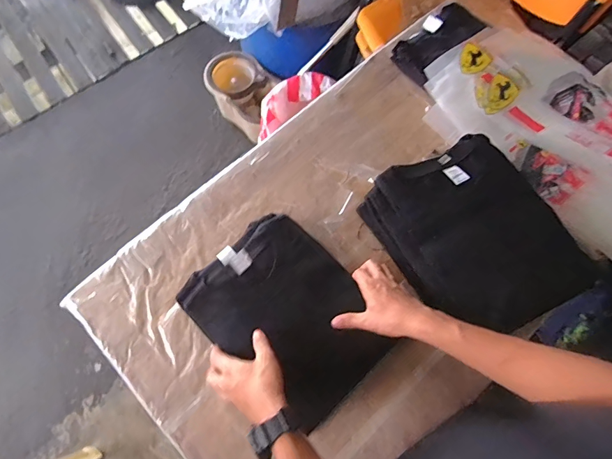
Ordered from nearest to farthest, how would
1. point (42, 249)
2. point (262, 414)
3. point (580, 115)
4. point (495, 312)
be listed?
point (262, 414)
point (495, 312)
point (580, 115)
point (42, 249)

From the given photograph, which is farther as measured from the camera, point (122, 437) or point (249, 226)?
point (122, 437)

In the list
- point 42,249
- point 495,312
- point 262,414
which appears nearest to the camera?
point 262,414

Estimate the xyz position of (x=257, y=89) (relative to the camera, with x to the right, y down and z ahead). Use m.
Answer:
(-0.199, -0.567, 1.583)

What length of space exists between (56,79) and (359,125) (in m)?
1.705

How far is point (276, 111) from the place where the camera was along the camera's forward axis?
1377 mm

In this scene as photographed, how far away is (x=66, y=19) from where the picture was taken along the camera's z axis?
1.910 metres

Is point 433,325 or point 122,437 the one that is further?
point 122,437

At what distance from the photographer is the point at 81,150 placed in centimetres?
171.1

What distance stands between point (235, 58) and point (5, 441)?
62.61 inches

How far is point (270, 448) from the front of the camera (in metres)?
0.435

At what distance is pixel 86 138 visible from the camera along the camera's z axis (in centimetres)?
172.3

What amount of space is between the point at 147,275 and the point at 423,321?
0.442 m

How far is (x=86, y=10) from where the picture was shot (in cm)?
192.2

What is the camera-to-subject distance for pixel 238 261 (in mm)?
614

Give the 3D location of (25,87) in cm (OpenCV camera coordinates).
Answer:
(-130.8, -66.2, 180.0)

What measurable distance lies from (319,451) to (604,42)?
130.0 cm

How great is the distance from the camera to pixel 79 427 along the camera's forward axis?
1.299 metres

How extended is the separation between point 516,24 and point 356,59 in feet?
1.546

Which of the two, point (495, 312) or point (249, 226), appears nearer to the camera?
point (495, 312)

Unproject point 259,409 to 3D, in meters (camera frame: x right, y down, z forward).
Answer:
(-0.055, 0.213, 0.462)

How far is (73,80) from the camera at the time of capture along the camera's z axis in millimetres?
1792

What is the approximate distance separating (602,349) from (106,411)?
142.0 cm
